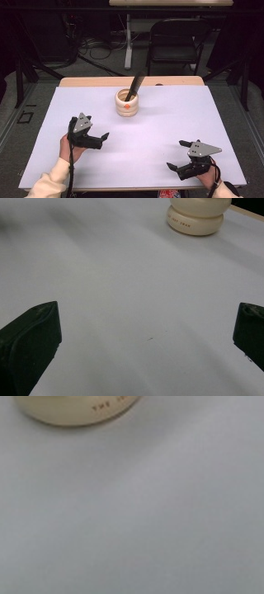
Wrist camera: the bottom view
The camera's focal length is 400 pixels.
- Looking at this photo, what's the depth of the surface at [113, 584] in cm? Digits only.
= 20.2
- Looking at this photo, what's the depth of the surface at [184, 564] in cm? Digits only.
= 20.6
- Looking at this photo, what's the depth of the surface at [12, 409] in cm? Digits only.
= 28.6
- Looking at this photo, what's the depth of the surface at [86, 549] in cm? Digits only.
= 21.4
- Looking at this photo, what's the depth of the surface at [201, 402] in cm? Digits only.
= 27.5
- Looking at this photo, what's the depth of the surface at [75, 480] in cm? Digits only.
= 24.2
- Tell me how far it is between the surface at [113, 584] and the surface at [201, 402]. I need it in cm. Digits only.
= 14.4
